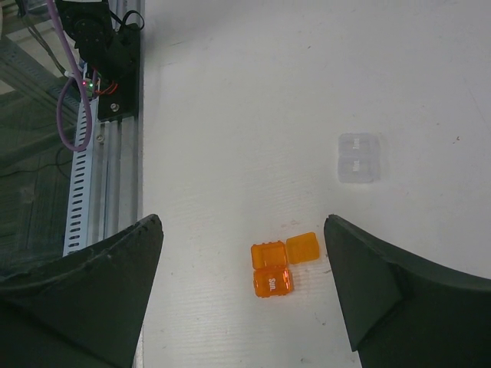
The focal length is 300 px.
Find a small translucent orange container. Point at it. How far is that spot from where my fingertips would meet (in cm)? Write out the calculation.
Where the fingertips would meet: pixel (243, 221), depth: about 14.9 cm
Small translucent orange container: pixel (271, 281), depth: about 32.2 cm
Forward = object depth - fingertip depth = 32.2 - 14.9 = 17.3 cm
Right of the fingertips: about 2.9 cm
Down from the fingertips: about 8.6 cm
Distance = sqrt(forward^2 + right^2 + down^2) = sqrt(17.3^2 + 2.9^2 + 8.6^2) = 19.5 cm
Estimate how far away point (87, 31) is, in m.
0.41
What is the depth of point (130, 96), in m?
0.48
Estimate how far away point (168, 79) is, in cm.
48.7
